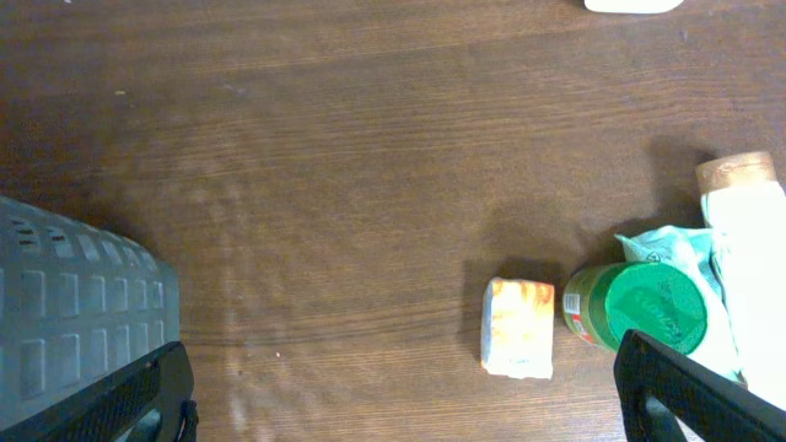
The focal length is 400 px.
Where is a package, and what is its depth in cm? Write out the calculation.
Pixel: (517, 332)
Opposite edges: (516, 377), (518, 280)
Apparent span = sqrt((518 - 516)**2 + (377 - 280)**2) = 97 px
Physical span ~ 7.6 cm
Depth = focal length * physical span / apparent span = 400 * 7.6 / 97 = 31.3 cm
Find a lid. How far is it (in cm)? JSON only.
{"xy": [651, 302], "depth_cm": 26.3}
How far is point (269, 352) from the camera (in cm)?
35.3
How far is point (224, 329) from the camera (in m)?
0.359
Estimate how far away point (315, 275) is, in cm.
36.3
